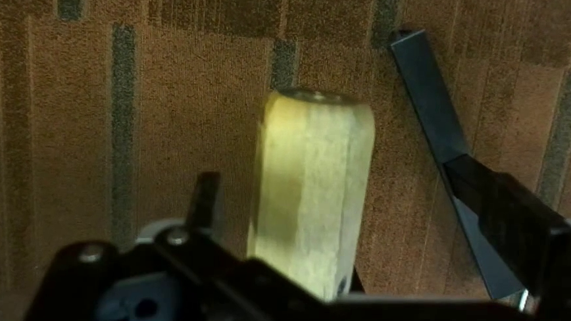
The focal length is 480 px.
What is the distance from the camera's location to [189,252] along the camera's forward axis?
109mm

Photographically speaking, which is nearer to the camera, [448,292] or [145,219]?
[145,219]

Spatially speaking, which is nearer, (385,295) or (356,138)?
(356,138)

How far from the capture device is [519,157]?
1105 mm

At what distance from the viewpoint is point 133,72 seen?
3.252 ft

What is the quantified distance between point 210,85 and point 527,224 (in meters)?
0.918

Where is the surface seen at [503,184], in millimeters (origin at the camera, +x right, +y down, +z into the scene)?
(67, 7, 154)

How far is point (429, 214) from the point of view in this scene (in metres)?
1.130

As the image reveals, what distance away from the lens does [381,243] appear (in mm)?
1146

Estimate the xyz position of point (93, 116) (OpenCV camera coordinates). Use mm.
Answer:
(-413, -94, 1015)

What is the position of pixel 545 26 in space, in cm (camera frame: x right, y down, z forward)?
(53.9, -28.0, 102.6)

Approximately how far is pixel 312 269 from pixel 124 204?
1.001 metres

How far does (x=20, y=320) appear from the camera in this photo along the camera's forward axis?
1.152 metres

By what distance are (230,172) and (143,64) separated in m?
0.298

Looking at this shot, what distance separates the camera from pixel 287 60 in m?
1.004

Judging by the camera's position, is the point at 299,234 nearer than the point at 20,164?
Yes

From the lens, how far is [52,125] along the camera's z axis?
1015mm

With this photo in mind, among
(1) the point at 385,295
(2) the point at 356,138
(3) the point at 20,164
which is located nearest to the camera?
(2) the point at 356,138

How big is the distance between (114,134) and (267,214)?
0.954 m

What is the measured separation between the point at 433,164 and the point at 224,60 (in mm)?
513

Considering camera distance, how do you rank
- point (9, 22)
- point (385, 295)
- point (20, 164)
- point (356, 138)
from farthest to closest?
point (385, 295), point (20, 164), point (9, 22), point (356, 138)

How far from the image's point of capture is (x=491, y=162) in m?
1.103

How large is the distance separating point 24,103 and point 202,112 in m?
0.382
